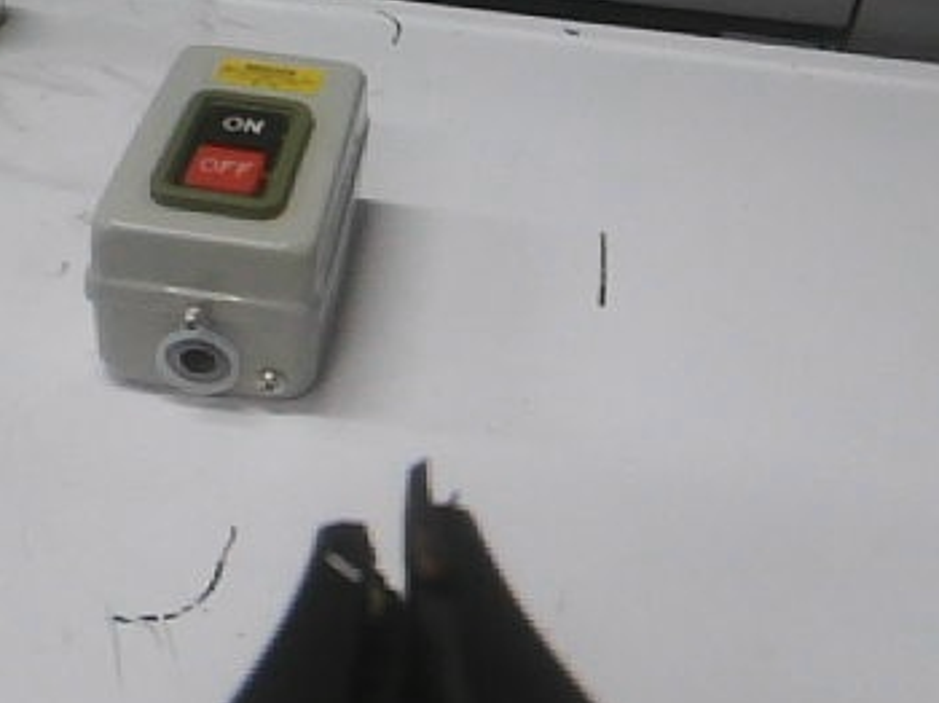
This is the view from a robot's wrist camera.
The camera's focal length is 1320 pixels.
how far from the grey switch box at (226, 210) are the gripper tips right now
Report lengths in m. -> about 0.208 meters
